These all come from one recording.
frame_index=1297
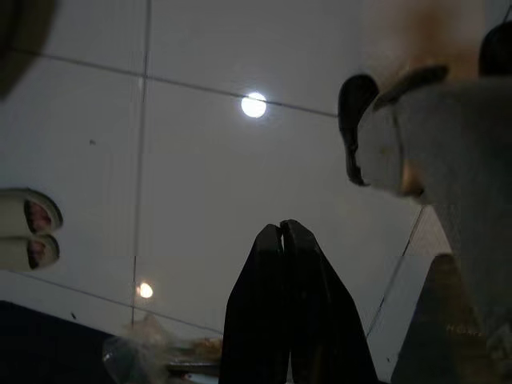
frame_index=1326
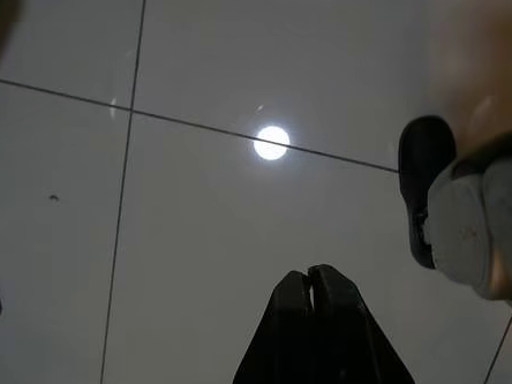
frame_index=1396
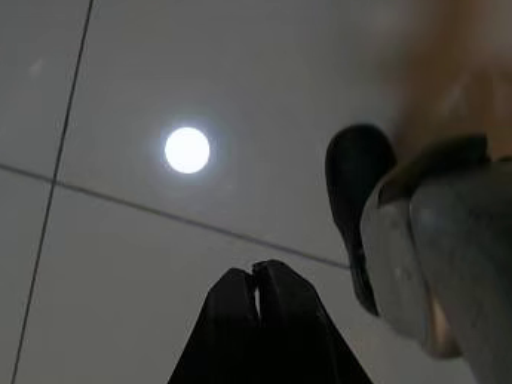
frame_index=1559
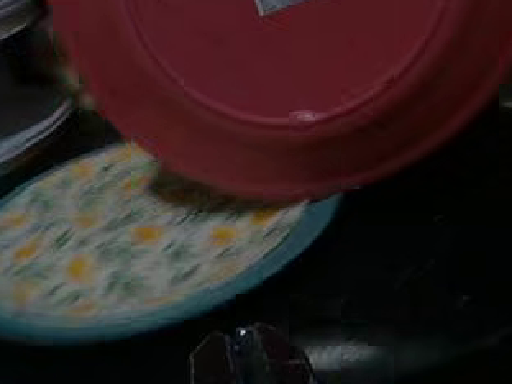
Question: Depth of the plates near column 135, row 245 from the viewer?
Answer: ~33 cm

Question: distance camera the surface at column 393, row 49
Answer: ~30 cm

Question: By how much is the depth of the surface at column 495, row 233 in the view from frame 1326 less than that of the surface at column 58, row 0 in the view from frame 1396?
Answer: 38 cm

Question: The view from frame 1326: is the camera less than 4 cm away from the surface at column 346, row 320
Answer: no

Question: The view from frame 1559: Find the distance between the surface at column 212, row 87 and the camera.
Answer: ~32 cm

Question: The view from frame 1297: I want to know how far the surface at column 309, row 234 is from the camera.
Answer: ~9 cm

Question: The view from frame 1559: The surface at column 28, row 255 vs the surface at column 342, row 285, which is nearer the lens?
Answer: the surface at column 342, row 285

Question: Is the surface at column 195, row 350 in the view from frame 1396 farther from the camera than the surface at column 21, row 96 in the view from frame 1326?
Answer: no

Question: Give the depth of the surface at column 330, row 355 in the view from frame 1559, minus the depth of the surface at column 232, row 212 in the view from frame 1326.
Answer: -43 cm

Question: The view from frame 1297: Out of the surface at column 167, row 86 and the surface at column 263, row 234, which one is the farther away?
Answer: the surface at column 167, row 86

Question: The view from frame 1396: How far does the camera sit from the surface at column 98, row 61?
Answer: ~59 cm

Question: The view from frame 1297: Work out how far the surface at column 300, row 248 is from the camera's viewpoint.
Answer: ~8 cm

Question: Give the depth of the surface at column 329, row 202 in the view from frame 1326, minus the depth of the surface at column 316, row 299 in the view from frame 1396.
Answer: 56 cm

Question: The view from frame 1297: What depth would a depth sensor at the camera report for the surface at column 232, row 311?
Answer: ~7 cm

